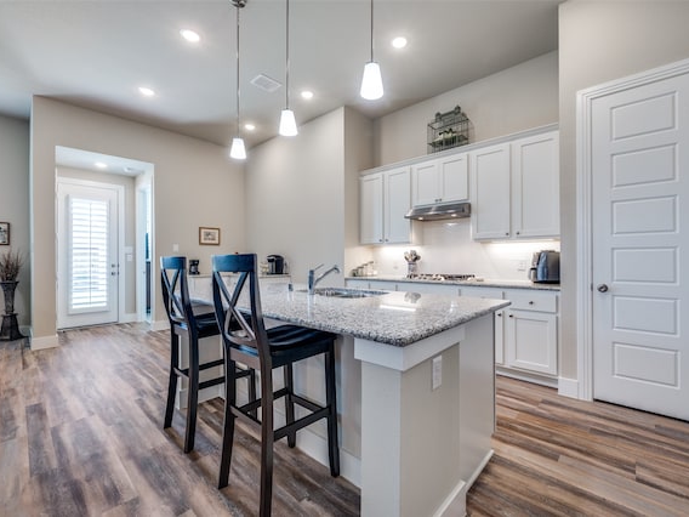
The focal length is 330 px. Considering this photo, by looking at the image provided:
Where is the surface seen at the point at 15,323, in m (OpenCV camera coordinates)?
(-4.61, 0.91, 4.80)

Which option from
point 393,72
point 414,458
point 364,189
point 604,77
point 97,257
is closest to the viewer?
point 414,458

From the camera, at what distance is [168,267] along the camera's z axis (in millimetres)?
2220

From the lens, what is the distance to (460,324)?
1.34m

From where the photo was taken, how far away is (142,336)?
4.86 m

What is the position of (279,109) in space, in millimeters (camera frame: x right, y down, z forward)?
(-895, -2068, 4654)

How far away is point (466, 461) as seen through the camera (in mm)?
1601

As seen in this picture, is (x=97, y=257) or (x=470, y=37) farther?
(x=97, y=257)

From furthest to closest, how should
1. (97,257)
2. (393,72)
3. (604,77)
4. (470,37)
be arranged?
(97,257)
(393,72)
(470,37)
(604,77)

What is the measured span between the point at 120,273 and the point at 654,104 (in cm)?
721

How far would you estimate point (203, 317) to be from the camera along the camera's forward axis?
2401 millimetres

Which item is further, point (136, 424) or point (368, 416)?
point (136, 424)

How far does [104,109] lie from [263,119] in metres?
2.10

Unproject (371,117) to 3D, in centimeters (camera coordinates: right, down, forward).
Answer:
(41, -207, 485)

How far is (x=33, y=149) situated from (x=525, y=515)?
5.95 metres

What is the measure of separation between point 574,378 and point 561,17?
2.94m

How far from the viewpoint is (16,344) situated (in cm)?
457

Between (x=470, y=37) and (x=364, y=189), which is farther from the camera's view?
(x=364, y=189)

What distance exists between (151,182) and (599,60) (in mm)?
5769

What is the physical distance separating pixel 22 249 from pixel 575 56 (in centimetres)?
718

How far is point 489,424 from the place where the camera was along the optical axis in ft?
6.23

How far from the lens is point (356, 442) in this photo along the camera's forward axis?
1680 mm

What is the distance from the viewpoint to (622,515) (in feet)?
4.66
